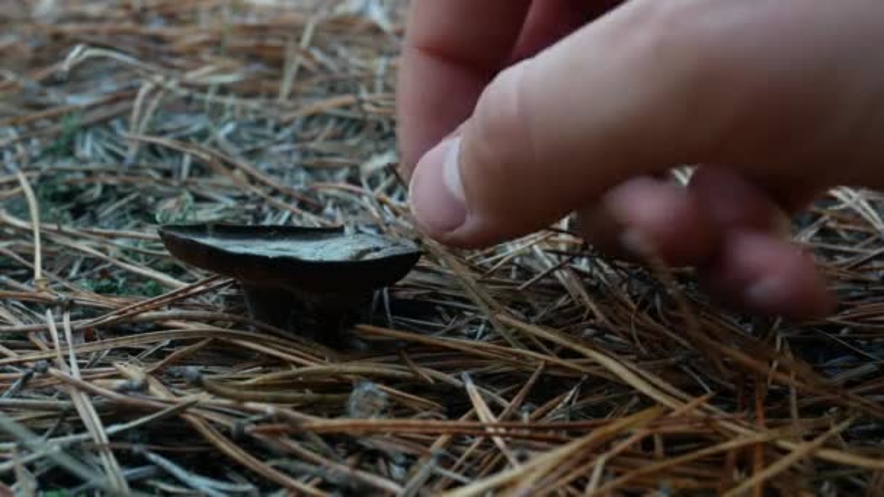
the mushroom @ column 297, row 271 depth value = 8.3 inches.
